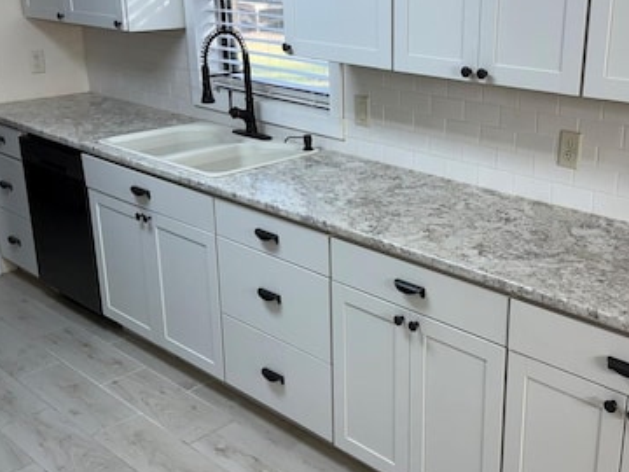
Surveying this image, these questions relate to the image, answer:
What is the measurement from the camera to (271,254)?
2597 mm

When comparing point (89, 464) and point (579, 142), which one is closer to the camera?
point (579, 142)

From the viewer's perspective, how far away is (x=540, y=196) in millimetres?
2416

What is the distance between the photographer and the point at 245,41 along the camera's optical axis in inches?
135

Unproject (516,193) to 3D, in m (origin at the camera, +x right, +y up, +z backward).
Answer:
(0.67, 0.14, -2.48)

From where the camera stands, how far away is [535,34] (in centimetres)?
196

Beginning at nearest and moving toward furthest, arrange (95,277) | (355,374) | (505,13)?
(505,13), (355,374), (95,277)

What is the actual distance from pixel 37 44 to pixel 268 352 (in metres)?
2.46

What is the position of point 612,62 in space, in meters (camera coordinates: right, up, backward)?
(0.75, 0.44, -1.82)

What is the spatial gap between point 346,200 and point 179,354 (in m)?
1.13

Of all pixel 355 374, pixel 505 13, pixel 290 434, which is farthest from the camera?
pixel 290 434

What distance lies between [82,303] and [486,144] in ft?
7.07

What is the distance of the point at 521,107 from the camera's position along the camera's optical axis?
7.87 feet

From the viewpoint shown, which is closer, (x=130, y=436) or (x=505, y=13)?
(x=505, y=13)

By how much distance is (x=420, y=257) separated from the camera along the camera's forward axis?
6.79ft

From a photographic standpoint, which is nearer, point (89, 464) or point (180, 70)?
point (89, 464)

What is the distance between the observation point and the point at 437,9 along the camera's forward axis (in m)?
2.18

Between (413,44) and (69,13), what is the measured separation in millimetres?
2203

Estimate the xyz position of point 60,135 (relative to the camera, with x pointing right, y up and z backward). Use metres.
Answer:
(-1.11, 0.45, -3.51)

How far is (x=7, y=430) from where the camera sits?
9.95ft

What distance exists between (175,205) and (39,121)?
1204mm

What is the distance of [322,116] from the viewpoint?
3.12 metres

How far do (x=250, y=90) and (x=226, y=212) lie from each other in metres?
0.79
